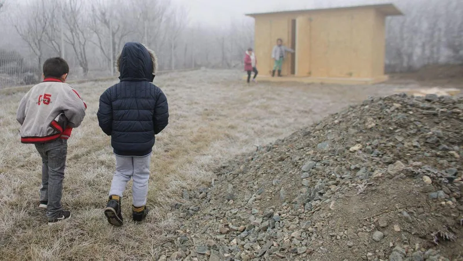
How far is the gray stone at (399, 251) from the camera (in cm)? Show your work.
Edge pixels: (393, 248), (406, 254)
Actual size ≈ 8.0 cm
Size in pixels = √((406 - 393)² + (254 - 248)²) = 14 px
Focal length ≈ 370 px
Distance from the camera = focal length × actual size / size in pixels = 370 × 8.0 / 14 = 211.4 cm
